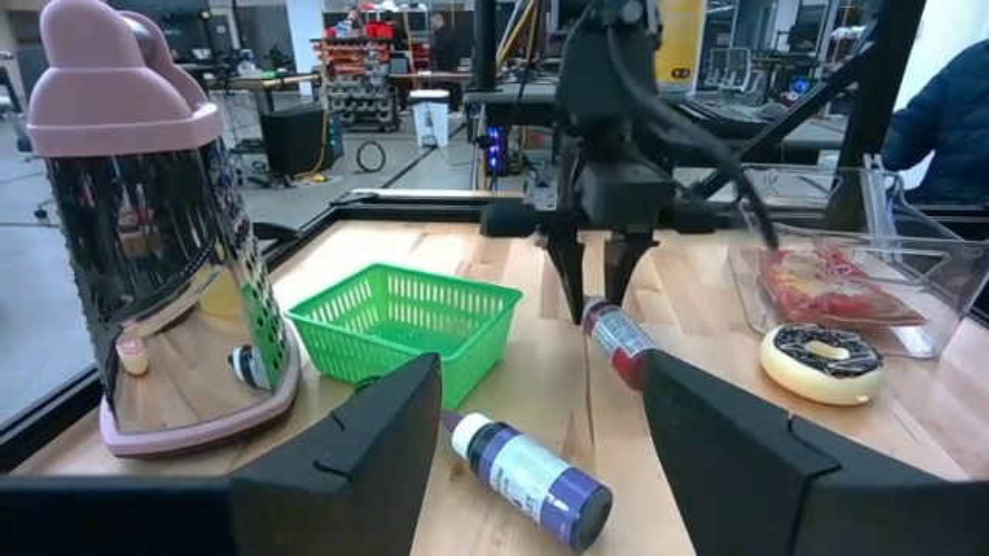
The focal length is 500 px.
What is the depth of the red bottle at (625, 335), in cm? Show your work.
True span ≈ 3.1 cm
Endpoints: (607, 351), (637, 326)
Span in pixels = √((637 − 607)² + (351 − 326)²) = 39 px
Distance from the camera = focal length × true span ÷ span in pixels = 500 × 3.1 ÷ 39 = 39.7 cm
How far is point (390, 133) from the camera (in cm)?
511.5
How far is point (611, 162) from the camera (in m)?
0.357
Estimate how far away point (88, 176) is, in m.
0.251
